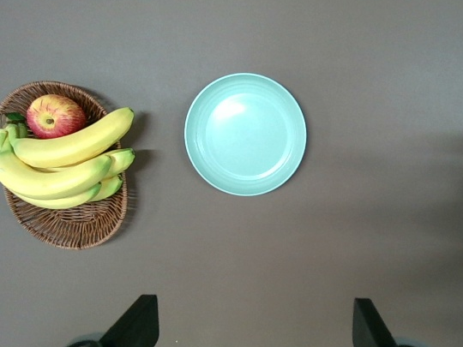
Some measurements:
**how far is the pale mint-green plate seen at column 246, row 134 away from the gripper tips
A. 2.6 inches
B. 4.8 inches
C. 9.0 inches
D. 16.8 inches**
D

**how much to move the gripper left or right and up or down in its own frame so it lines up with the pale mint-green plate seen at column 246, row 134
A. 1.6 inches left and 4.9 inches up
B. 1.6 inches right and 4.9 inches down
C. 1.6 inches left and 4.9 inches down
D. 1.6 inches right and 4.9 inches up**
A

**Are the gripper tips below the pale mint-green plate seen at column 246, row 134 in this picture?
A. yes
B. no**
A

